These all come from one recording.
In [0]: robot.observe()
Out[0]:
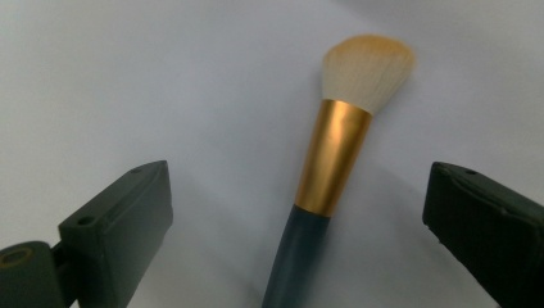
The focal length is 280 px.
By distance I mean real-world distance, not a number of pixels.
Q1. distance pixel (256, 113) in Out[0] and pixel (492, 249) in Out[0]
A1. 0.101 metres.

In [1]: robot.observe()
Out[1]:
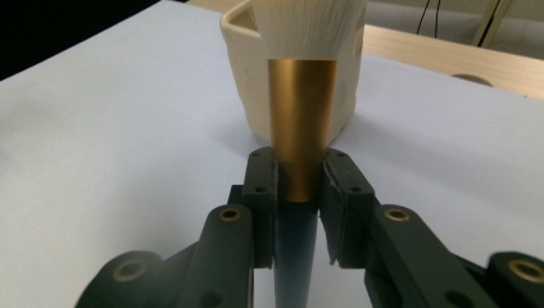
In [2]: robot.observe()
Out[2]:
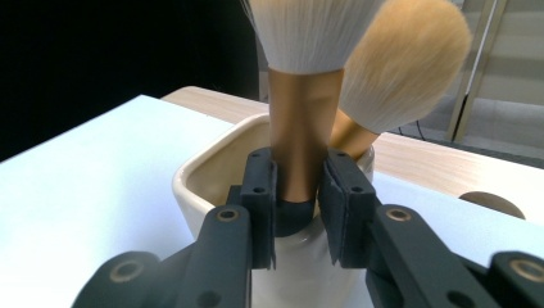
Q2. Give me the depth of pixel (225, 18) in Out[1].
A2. 0.190 metres.

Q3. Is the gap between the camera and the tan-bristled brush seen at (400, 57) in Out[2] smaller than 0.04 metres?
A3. No.

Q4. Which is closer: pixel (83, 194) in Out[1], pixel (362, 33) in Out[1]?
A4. Pixel (362, 33) in Out[1].

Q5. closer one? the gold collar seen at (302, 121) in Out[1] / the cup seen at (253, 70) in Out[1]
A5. The gold collar.

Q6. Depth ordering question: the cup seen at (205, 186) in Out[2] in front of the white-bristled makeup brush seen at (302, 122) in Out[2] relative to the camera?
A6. No.

